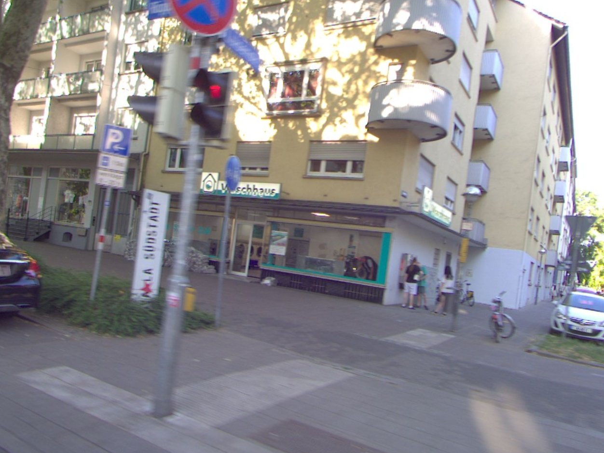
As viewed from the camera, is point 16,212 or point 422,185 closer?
point 422,185

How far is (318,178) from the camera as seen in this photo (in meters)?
17.8

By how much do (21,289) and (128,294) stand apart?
58.2 inches

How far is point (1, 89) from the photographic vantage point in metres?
9.33

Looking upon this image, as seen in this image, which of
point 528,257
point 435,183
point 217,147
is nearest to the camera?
point 217,147

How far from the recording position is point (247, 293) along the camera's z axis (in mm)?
14831

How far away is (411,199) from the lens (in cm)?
1732

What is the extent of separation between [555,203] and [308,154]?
32.4 metres

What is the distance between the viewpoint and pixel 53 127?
26710mm

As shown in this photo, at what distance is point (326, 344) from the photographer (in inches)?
328

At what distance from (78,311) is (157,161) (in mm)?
16241

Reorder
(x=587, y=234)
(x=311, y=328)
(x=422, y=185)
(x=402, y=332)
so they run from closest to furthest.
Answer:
(x=311, y=328) → (x=402, y=332) → (x=587, y=234) → (x=422, y=185)

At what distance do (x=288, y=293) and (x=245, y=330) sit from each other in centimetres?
766

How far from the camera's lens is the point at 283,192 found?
60.5 feet

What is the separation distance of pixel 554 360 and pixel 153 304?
27.2 feet

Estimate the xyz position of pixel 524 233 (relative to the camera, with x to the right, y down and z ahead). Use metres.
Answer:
(11.55, 0.36, 24.87)

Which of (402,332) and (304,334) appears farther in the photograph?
(402,332)

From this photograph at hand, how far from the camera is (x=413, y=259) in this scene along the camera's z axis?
1694 centimetres

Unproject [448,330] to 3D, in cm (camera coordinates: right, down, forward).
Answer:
(385, 263, 1243)

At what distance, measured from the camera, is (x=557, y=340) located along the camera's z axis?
42.8 ft

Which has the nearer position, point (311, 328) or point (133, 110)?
point (133, 110)

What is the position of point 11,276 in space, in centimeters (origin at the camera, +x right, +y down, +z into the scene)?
(-368, 61, 595)

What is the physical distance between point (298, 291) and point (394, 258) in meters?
3.74
